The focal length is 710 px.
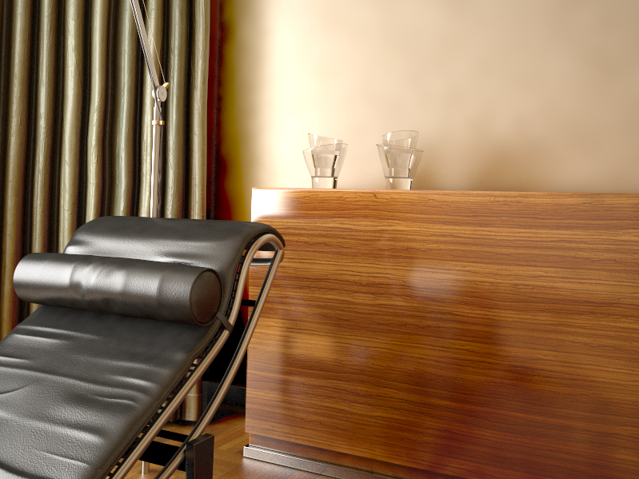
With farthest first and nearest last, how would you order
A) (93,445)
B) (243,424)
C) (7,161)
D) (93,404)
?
1. (243,424)
2. (7,161)
3. (93,404)
4. (93,445)

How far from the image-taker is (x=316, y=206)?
2248 mm

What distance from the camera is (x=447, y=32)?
2.48m

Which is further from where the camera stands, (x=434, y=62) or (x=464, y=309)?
(x=434, y=62)

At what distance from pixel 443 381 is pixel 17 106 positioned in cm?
175

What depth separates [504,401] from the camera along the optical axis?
2015 millimetres

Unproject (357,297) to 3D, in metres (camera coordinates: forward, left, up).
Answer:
(2.20, -0.12, -0.18)

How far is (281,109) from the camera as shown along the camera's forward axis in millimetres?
2790

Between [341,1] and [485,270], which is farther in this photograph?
[341,1]

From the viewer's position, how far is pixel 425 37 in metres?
2.52

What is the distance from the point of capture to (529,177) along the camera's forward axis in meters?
2.38

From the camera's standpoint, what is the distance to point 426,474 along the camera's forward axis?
2.15m

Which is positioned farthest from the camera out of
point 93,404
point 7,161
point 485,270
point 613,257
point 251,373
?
point 7,161

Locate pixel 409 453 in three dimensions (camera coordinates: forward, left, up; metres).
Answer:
(2.14, -0.26, -0.62)

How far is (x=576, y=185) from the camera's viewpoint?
2.32 meters

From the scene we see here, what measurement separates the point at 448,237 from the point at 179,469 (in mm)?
978

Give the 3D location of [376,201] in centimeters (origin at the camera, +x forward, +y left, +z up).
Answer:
(216, -17, 12)

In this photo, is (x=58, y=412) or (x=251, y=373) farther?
(x=251, y=373)

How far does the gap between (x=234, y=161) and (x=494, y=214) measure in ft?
4.12

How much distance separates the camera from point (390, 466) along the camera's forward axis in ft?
7.22

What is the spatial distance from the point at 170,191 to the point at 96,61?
1.84 ft

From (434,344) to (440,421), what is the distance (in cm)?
22

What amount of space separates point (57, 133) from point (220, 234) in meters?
1.23
